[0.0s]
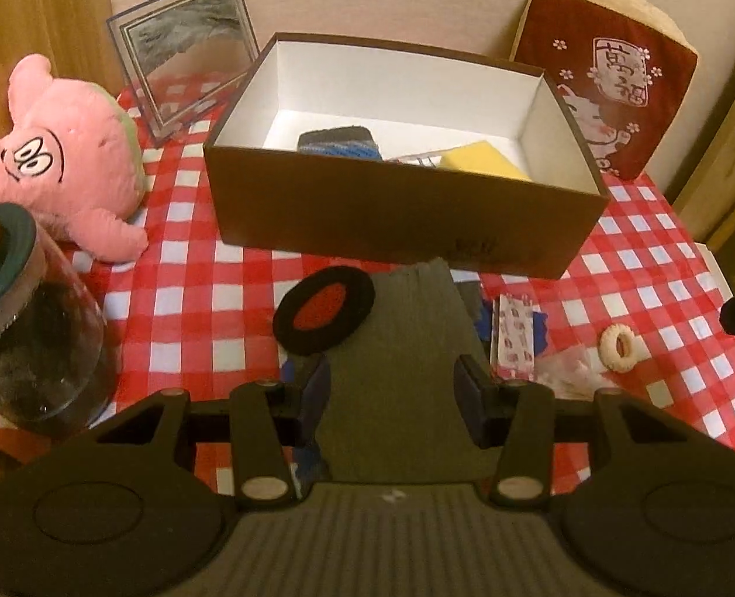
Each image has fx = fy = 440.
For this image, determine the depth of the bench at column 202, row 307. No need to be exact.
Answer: Roughly 15 inches
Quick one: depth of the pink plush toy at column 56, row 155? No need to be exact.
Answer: Roughly 11 inches
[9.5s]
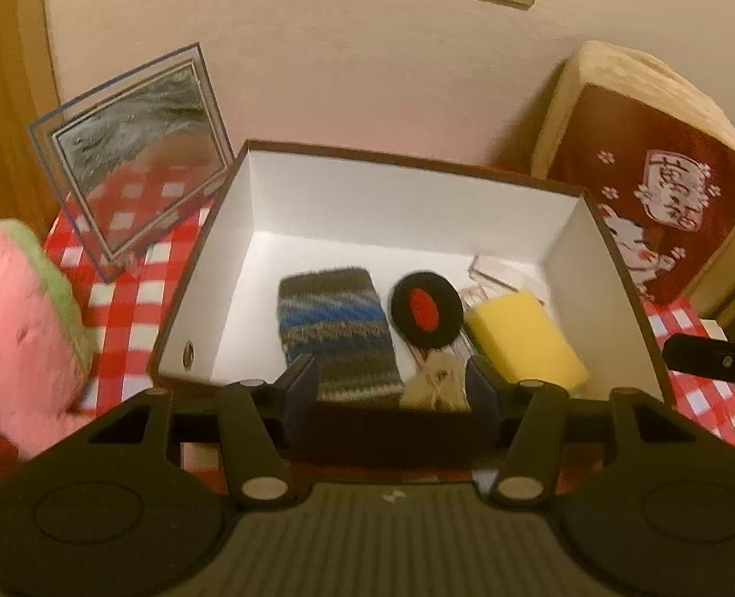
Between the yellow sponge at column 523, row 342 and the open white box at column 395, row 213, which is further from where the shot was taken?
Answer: The open white box
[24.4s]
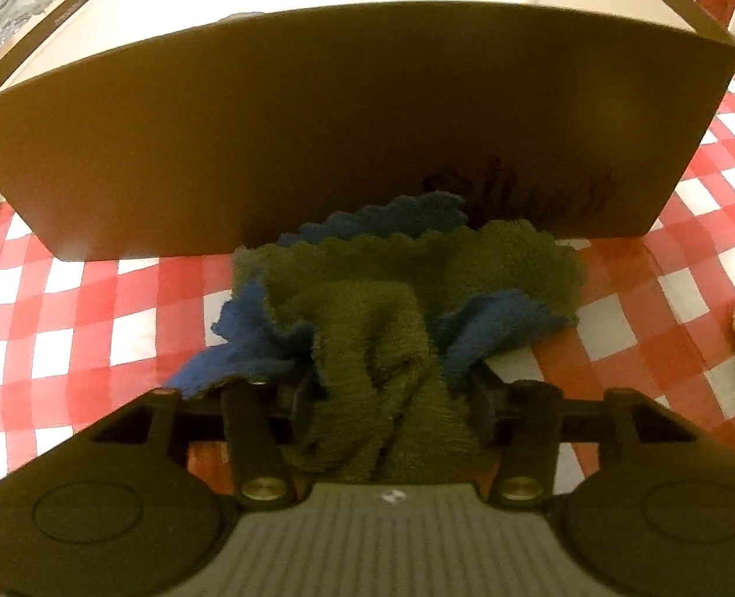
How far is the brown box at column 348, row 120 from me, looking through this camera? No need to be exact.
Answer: Roughly 6 inches
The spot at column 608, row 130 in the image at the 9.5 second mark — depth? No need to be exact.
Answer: Roughly 14 inches
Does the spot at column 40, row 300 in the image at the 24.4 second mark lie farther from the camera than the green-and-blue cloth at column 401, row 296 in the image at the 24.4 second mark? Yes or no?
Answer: Yes
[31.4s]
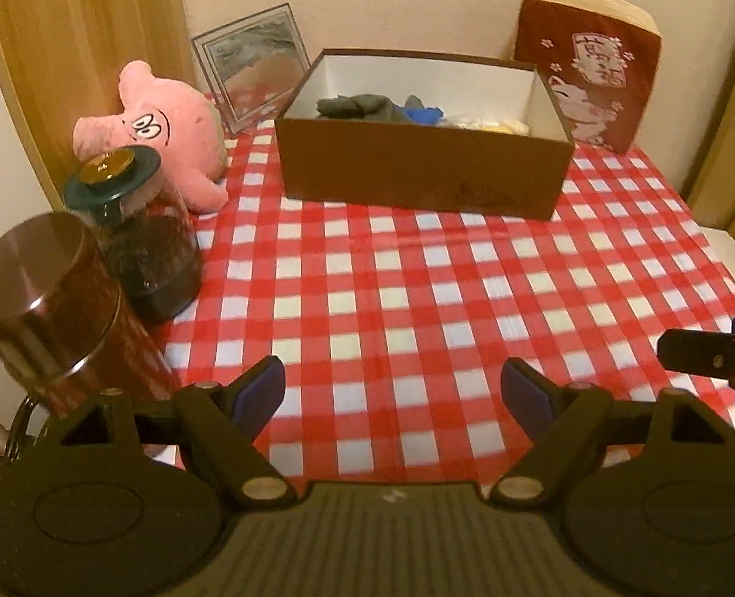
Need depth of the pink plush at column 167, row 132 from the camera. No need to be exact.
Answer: Roughly 18 inches
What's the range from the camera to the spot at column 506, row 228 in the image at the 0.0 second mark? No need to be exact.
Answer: Roughly 14 inches
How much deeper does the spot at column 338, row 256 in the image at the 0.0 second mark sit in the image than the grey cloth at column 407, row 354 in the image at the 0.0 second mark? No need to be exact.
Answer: Roughly 4 inches
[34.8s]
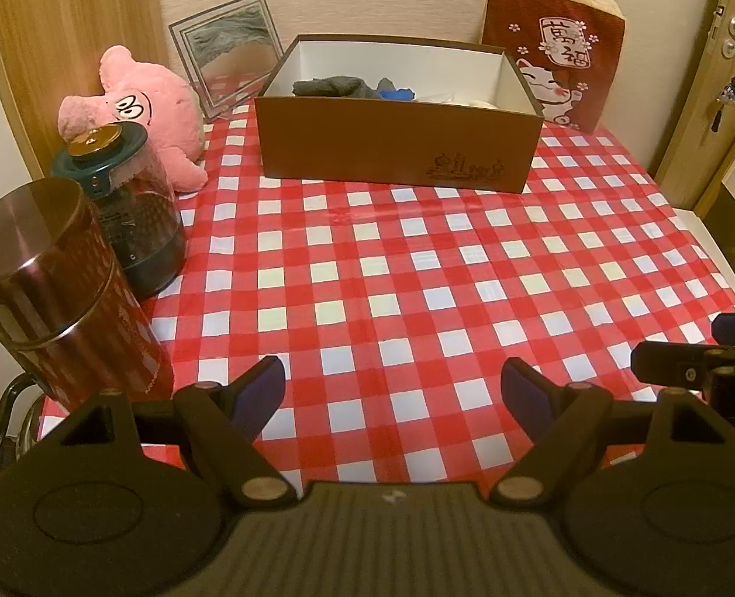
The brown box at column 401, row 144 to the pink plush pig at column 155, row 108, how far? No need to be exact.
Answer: Roughly 12 inches
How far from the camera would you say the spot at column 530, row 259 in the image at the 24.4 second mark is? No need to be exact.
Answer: Roughly 7 inches
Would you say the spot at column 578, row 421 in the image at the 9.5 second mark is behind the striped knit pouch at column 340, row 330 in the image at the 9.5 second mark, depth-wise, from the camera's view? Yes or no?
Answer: No
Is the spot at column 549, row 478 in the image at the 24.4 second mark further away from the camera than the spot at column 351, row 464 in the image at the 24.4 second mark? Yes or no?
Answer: No
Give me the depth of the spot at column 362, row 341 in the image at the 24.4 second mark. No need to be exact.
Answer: Roughly 5 inches
